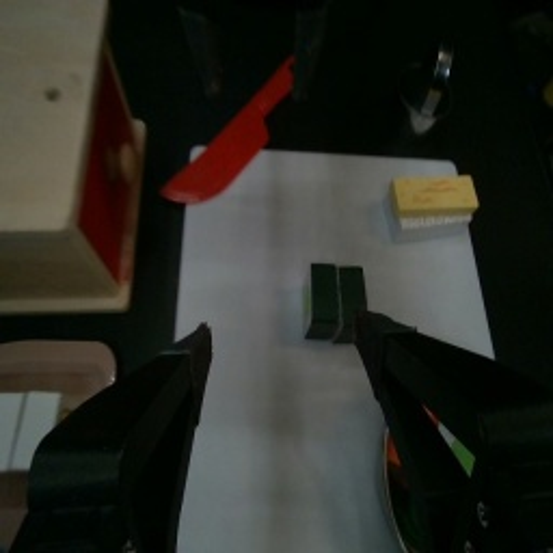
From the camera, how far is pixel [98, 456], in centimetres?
7.0 centimetres
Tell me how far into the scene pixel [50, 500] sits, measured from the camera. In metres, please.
0.068 metres
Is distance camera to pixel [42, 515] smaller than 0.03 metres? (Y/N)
N
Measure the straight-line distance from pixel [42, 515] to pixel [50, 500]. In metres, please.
0.003 metres
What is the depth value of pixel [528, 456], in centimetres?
7.2 centimetres
